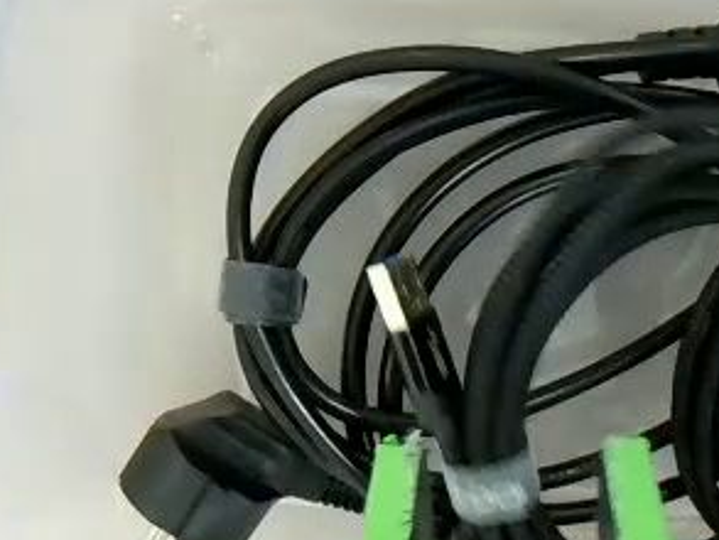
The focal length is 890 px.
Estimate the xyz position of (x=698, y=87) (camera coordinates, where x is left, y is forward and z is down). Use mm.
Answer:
(-81, 203, -45)

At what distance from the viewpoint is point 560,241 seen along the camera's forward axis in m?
0.16

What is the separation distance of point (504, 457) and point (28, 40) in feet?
0.40

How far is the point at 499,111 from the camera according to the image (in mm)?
200

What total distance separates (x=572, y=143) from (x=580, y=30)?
1.15 inches

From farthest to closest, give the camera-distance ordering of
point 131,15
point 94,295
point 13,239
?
point 94,295, point 131,15, point 13,239

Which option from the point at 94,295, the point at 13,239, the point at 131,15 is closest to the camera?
the point at 13,239

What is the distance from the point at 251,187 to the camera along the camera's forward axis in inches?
8.28

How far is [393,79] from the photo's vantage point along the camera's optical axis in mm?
217

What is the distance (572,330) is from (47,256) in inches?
5.24

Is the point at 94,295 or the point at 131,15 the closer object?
the point at 131,15

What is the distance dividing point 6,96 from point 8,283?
0.04 meters

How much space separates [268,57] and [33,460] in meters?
0.11

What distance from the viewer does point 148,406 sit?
0.24 m

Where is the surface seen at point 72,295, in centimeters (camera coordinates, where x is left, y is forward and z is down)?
(7.2, 21.6, 0.6)

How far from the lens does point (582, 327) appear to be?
0.751ft

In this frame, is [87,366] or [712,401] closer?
[712,401]

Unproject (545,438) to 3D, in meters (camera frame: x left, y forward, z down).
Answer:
(-0.049, 0.232, 0.045)

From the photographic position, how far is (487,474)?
0.15 meters

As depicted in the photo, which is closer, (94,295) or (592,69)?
(592,69)

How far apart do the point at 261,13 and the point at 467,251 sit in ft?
0.26

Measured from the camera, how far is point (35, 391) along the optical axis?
0.20m

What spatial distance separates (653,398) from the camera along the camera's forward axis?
23.0 cm
